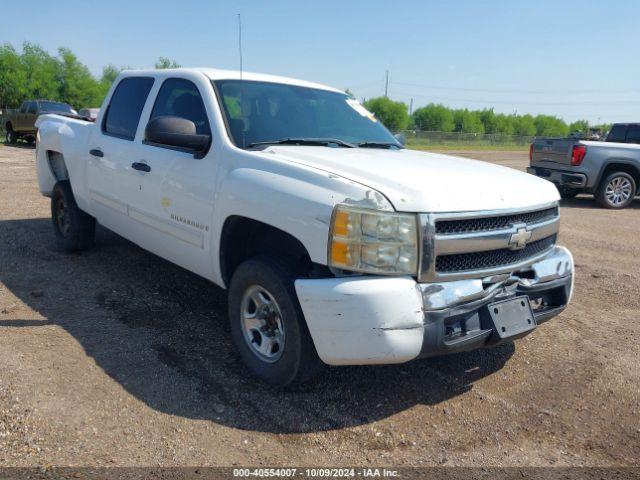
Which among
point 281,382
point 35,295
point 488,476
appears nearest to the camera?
point 488,476

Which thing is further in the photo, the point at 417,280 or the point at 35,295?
the point at 35,295

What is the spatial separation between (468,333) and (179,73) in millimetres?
2951

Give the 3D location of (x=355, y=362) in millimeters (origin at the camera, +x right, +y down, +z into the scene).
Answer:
(182, 628, 2873)

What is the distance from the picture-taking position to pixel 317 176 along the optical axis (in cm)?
301

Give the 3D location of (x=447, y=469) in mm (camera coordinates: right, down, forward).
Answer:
(617, 1110, 2711)

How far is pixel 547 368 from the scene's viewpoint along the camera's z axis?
380 cm

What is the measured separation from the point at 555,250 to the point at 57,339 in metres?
3.49

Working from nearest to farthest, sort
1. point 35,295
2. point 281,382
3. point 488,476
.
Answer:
1. point 488,476
2. point 281,382
3. point 35,295

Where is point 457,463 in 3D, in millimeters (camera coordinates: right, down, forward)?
(678, 1103, 2766)

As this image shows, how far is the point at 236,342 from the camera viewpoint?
11.9 ft

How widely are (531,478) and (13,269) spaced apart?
499 centimetres

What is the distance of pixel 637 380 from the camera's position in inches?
145

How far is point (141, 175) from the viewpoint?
4383 millimetres

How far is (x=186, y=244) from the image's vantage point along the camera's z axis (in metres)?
3.99

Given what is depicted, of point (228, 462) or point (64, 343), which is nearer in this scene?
point (228, 462)

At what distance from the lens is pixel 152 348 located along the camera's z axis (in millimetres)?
3859

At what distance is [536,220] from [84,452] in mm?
2837

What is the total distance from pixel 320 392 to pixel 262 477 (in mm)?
848

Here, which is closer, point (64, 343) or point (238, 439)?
point (238, 439)

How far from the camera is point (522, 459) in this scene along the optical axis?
282 centimetres

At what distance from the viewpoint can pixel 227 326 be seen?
14.2ft

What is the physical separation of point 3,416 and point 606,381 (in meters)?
3.60
